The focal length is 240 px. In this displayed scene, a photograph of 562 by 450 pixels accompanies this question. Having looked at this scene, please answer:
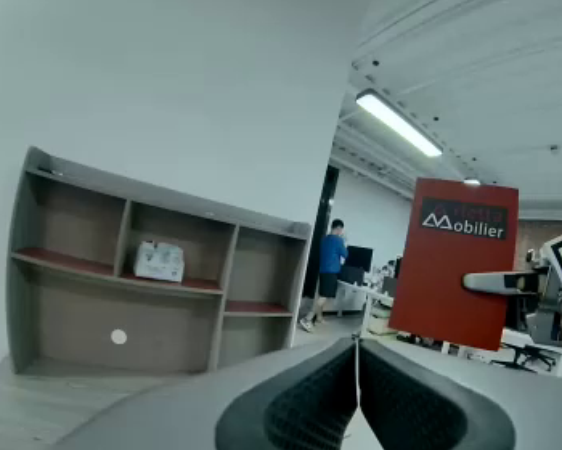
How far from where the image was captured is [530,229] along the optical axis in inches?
120.49

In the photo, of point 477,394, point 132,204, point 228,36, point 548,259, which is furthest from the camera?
point 228,36

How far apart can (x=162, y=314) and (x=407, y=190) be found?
5005mm

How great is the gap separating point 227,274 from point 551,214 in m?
5.357

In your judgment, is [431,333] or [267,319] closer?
[431,333]

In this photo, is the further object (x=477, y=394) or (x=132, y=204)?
(x=132, y=204)

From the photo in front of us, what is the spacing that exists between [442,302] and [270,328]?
2.565ft

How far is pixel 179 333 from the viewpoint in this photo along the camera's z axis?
809mm

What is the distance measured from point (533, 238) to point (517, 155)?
86.22 inches

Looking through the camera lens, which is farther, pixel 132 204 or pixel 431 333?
pixel 132 204

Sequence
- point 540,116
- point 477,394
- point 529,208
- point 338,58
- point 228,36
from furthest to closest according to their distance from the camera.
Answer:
point 529,208, point 540,116, point 338,58, point 228,36, point 477,394

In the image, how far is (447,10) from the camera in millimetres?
1046

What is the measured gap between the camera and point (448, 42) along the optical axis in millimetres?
1290

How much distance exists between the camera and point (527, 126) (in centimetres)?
163.3

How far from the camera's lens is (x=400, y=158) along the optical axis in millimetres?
3538

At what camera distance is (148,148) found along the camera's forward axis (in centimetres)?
76.0

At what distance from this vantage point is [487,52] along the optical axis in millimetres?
1176

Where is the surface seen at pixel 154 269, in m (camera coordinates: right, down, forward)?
(-0.366, 0.124, 0.705)

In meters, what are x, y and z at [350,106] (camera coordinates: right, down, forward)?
(0.752, -1.392, 2.582)

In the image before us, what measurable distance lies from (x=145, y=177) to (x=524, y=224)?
5642mm

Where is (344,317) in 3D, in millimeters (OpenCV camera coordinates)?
(1070, 1673, 4098)

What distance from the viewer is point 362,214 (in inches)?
177.50

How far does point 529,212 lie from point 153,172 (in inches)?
215.86
